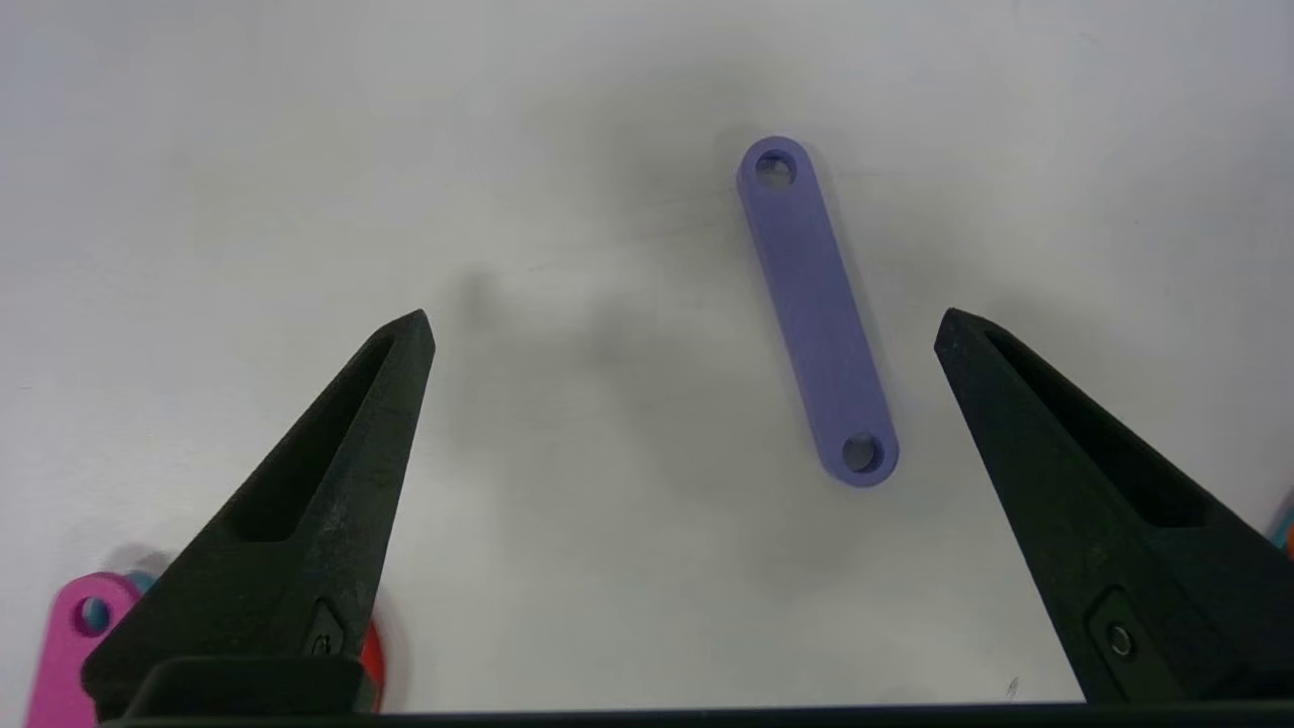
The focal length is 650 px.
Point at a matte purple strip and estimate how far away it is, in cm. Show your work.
Position in the image: (842, 395)
Opposite edges: (764, 140), (869, 485)
Size in the image = √((869 - 764)² + (485 - 140)²) = 361 px
Real size ≈ 8.7 cm
Distance = focal length × real size / size in the image = 650 × 8.7 / 361 = 15.7 cm
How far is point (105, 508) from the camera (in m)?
0.163
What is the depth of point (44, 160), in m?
0.167
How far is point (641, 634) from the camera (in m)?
0.161
